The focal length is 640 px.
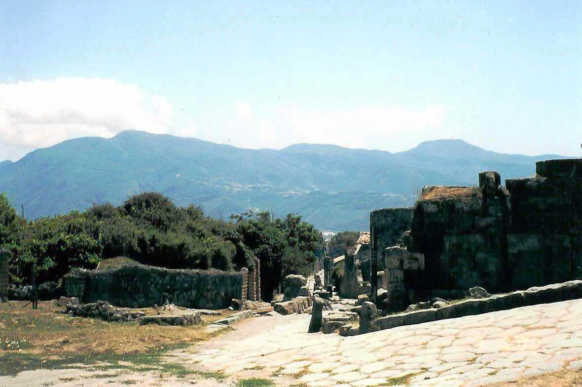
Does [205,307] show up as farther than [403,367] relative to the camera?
Yes

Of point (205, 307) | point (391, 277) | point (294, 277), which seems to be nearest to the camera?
point (391, 277)

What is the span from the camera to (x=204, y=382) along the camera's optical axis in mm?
10617

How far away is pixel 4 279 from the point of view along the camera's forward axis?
972 inches

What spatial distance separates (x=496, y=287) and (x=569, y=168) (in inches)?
135

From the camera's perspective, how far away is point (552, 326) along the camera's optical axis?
34.1ft

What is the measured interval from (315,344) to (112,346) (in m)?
5.10

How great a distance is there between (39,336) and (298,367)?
27.5 ft

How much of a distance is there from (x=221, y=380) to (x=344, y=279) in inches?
1200

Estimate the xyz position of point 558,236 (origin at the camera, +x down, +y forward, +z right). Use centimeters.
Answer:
(106, 1579, 659)

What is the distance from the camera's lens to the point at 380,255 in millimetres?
26031

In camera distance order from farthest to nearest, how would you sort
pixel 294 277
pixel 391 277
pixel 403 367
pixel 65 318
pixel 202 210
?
pixel 202 210
pixel 294 277
pixel 65 318
pixel 391 277
pixel 403 367

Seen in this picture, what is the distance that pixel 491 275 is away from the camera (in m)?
16.2

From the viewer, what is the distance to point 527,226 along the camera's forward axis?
632 inches

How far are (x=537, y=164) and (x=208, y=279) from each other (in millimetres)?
15510

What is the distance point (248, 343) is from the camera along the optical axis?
16047mm

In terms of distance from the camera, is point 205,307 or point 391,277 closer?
point 391,277

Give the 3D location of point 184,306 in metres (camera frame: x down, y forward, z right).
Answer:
(4.66, 26.53, -4.42)

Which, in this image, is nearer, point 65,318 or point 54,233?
point 65,318

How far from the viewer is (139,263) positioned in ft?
93.4

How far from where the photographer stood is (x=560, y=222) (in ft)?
51.8

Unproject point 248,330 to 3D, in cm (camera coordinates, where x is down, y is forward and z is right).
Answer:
(437, 2042, -134)

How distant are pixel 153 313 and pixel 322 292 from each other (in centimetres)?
1521
